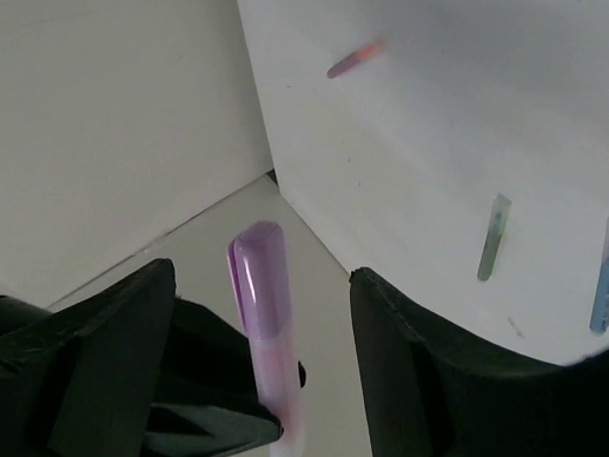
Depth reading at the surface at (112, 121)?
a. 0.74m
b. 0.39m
a
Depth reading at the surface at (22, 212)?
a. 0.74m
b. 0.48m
a
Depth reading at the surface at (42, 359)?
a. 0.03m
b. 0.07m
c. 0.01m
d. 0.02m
b
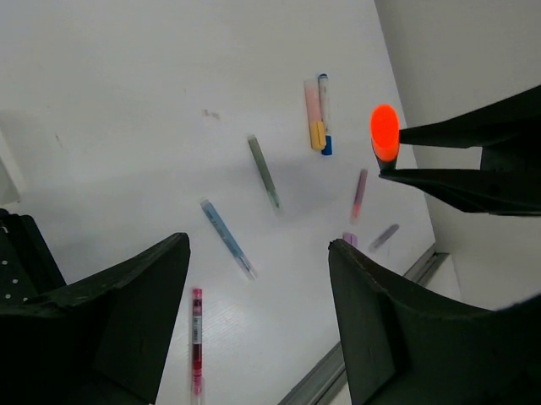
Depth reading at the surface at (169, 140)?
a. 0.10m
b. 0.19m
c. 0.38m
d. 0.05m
c
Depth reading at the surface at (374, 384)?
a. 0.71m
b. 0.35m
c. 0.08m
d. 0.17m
c
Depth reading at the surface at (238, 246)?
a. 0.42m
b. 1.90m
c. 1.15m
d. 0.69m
a
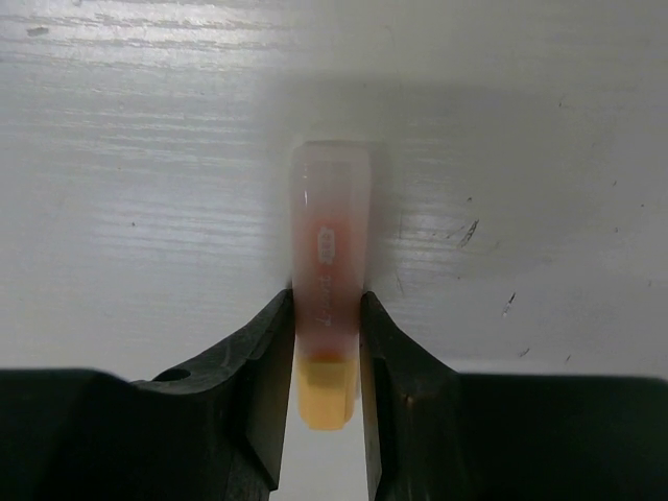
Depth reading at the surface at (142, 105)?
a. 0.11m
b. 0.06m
a
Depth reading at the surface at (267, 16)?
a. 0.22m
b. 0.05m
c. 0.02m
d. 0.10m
d
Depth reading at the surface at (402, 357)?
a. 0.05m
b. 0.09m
b
